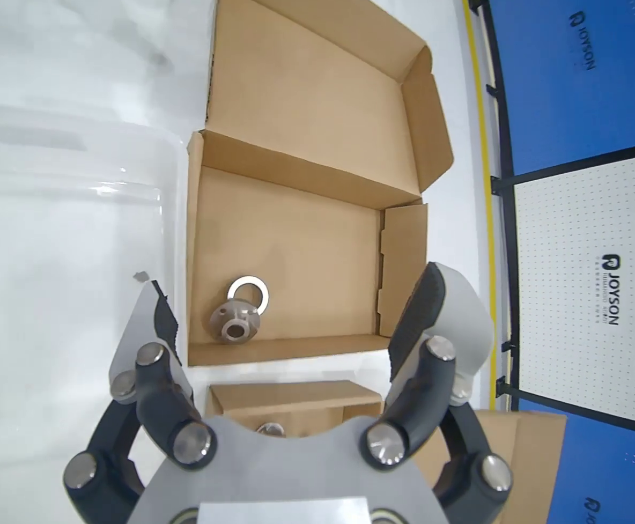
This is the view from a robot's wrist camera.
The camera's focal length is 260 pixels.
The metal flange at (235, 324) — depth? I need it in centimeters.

28.7 cm

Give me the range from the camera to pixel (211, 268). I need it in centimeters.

28.8 cm

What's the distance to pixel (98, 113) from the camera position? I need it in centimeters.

22.9 cm

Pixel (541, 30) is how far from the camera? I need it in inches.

41.7 in

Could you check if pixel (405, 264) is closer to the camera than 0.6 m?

yes

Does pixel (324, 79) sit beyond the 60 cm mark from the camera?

no

